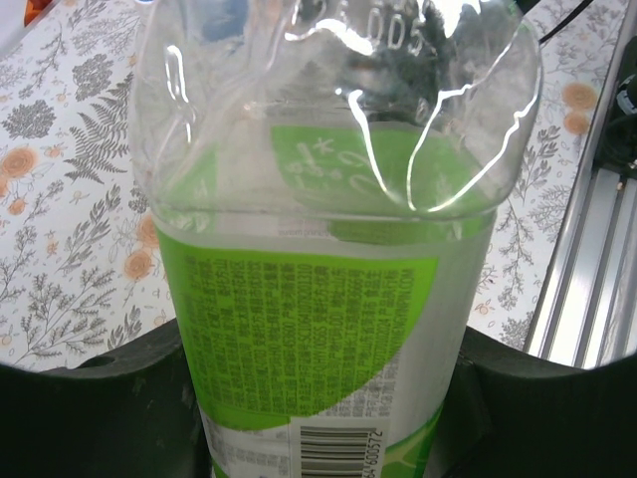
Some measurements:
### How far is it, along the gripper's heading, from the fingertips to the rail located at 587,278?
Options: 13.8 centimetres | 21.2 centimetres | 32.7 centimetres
13.8 centimetres

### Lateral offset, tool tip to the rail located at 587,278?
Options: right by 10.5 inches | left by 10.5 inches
right by 10.5 inches

